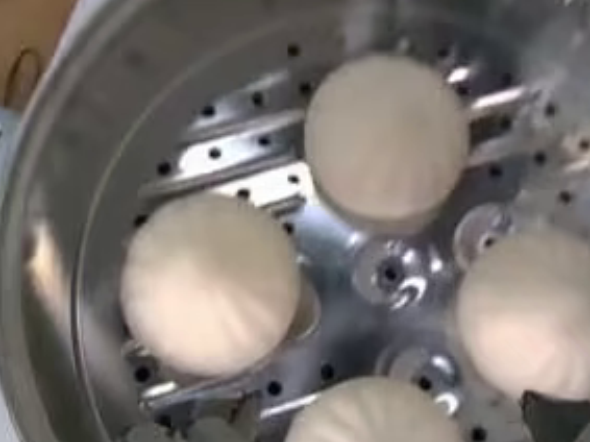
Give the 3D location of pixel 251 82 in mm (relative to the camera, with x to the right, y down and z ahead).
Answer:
(-21, -69, 349)

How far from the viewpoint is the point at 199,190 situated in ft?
1.094

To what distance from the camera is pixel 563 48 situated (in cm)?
32.7

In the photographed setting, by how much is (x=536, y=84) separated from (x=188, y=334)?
21.1 cm

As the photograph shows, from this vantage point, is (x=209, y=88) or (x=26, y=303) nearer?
(x=26, y=303)

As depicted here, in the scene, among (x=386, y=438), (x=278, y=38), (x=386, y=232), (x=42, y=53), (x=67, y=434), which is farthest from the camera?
(x=42, y=53)

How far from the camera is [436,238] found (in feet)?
1.054

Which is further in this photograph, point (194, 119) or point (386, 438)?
point (194, 119)

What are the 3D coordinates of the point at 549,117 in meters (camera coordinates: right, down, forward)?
(0.129, -0.052, 0.335)

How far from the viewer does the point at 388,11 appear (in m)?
0.353

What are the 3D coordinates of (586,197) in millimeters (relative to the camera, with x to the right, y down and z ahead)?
(143, -12, 322)

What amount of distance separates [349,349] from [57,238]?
133mm

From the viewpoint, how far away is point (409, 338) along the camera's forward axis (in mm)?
307

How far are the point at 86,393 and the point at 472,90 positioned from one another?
0.231m

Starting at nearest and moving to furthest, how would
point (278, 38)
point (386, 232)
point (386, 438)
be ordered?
point (386, 438)
point (386, 232)
point (278, 38)

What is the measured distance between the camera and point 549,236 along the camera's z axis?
281mm

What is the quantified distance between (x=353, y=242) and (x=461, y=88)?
0.100 metres

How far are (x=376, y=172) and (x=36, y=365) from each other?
15.6 cm

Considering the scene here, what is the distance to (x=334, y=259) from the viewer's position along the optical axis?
1.054ft

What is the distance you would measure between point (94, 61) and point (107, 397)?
5.54 inches

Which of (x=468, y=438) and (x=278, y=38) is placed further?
(x=278, y=38)

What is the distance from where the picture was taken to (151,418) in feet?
0.989

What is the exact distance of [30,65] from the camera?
1396mm
